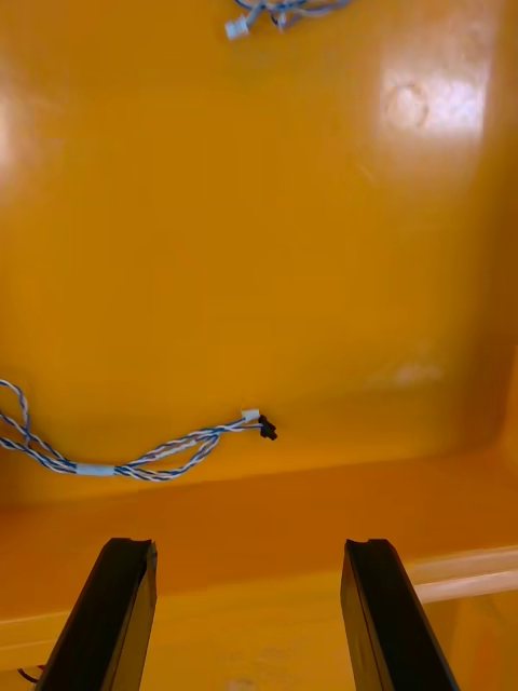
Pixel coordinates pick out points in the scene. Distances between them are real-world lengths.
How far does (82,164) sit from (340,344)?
0.146 meters

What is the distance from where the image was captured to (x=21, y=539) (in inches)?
8.53

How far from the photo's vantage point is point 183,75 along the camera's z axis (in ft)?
0.558

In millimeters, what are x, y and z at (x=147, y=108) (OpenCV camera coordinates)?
(-42, -97, 173)

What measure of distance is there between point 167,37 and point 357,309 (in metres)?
0.143

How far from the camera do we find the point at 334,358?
224mm

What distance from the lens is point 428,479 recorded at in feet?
0.783

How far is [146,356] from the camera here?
0.211 meters

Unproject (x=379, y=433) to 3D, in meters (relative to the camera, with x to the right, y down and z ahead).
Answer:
(0.074, 0.051, 0.244)

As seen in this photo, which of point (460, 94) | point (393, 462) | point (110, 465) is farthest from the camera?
point (393, 462)

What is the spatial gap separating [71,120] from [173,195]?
4.9cm

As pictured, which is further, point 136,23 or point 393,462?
point 393,462

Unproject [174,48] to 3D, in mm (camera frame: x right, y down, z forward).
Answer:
(-30, -117, 166)

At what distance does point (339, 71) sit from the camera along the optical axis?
176mm

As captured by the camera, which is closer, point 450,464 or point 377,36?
point 377,36

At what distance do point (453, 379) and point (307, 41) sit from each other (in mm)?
182

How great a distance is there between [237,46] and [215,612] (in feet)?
0.789

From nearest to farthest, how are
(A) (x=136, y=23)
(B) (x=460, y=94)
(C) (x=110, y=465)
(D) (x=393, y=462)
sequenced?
(A) (x=136, y=23)
(B) (x=460, y=94)
(C) (x=110, y=465)
(D) (x=393, y=462)

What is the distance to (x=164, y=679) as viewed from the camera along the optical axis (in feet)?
0.973

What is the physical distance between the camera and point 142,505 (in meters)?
0.233

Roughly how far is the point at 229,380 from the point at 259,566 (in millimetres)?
89

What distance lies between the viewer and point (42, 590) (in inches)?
7.52

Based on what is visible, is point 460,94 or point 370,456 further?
point 370,456
